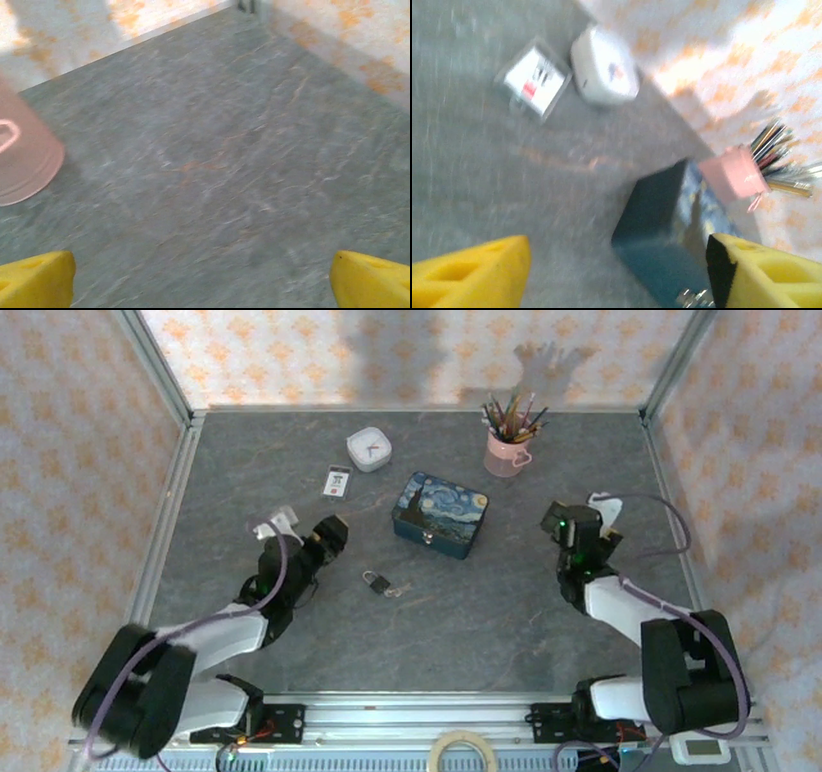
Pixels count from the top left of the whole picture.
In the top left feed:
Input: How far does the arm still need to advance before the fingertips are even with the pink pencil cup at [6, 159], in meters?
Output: The pink pencil cup at [6, 159] is 0.137 m ahead.
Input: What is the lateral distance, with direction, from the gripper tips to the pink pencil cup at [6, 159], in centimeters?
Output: About 16.7 cm to the left, I think.
